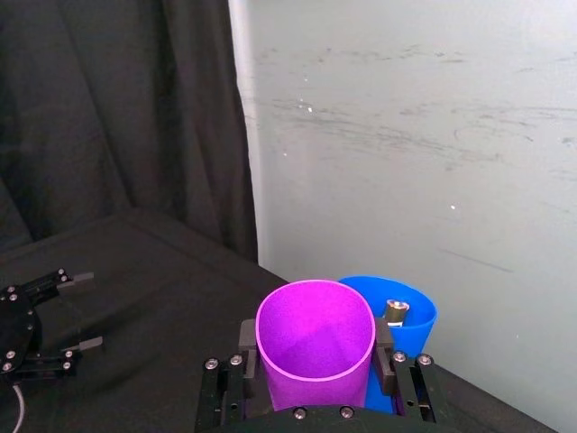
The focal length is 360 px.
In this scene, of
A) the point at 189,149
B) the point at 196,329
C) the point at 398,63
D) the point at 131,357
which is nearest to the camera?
the point at 131,357

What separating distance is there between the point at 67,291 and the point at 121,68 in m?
0.503

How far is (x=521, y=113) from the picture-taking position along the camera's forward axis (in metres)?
0.489

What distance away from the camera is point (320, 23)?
0.656m

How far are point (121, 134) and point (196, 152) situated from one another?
0.567 ft

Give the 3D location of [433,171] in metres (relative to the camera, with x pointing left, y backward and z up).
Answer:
(-0.251, -0.611, 0.078)

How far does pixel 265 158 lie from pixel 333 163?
0.219 meters

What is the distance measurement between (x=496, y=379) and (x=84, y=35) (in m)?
1.000

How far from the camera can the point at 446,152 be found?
582 mm

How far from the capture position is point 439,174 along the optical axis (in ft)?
1.987

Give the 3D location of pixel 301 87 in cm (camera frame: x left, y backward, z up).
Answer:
(-2.9, -74.3, 27.3)

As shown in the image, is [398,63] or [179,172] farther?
[179,172]

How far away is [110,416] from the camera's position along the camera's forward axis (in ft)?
1.160

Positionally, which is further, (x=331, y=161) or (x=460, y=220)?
(x=331, y=161)

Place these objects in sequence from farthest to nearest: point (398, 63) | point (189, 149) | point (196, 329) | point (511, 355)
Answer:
point (189, 149)
point (511, 355)
point (398, 63)
point (196, 329)

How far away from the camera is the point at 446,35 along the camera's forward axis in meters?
0.517

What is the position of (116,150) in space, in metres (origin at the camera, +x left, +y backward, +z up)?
(0.358, -0.739, 0.140)

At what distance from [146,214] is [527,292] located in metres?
0.741

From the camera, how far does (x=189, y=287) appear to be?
53.4cm

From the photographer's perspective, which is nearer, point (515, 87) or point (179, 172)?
point (515, 87)

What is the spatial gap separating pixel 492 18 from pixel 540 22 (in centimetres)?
5.7

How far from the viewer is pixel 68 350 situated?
0.996 ft

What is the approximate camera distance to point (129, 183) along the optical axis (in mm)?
783
